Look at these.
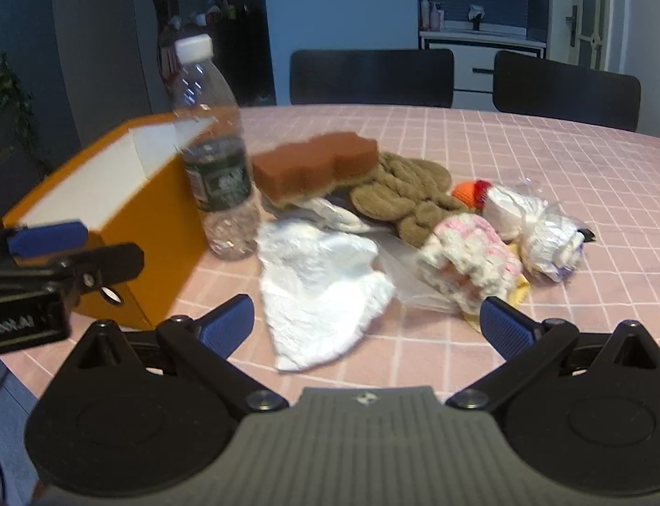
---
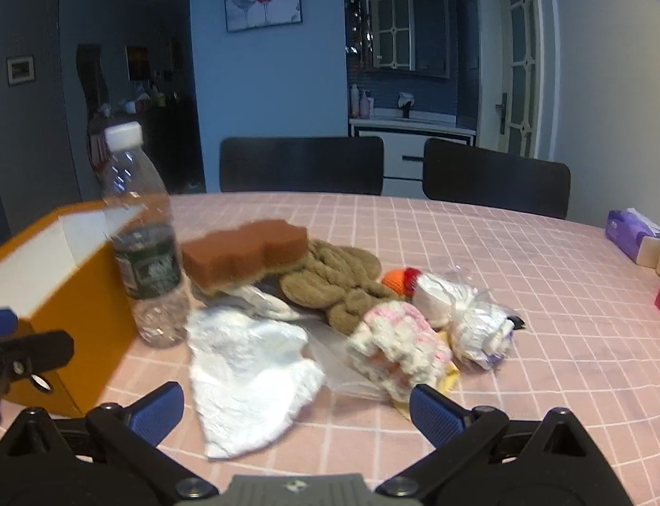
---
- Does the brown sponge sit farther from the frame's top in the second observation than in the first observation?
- yes
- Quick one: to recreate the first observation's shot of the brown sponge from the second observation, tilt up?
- no
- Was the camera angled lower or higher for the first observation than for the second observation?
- lower
